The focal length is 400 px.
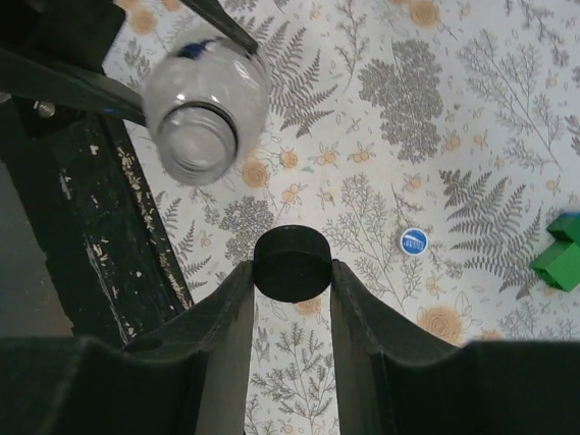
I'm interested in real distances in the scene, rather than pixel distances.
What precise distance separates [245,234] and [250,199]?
39 millimetres

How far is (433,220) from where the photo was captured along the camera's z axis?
41.8cm

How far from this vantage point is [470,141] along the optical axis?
41.6cm

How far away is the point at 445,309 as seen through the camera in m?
0.416

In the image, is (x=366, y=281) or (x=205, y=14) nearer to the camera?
(x=205, y=14)

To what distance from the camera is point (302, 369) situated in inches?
16.86

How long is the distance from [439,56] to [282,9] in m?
0.177

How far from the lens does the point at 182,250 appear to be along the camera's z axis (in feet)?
1.445

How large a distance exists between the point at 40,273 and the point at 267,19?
381 millimetres

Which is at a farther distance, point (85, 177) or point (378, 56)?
point (85, 177)

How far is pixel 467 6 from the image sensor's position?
16.43 inches

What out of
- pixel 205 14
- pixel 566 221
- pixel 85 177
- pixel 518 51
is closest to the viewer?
pixel 205 14

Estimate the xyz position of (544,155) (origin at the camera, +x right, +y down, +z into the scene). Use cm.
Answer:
(26.6, -6.5, 40.9)

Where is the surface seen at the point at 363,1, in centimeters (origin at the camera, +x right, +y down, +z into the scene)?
(7.9, -23.3, 42.7)

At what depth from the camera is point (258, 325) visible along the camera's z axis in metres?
0.433

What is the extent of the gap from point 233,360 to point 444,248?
376 millimetres

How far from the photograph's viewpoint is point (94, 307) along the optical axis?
0.449m

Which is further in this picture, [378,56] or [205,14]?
[378,56]

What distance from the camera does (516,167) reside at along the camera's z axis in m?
0.411

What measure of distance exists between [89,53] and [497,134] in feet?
1.249

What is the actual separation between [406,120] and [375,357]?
15.55 inches

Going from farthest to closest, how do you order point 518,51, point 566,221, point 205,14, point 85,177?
point 85,177
point 518,51
point 566,221
point 205,14

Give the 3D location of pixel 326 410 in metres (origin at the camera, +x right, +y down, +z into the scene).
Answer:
(0.039, 0.206, 0.426)
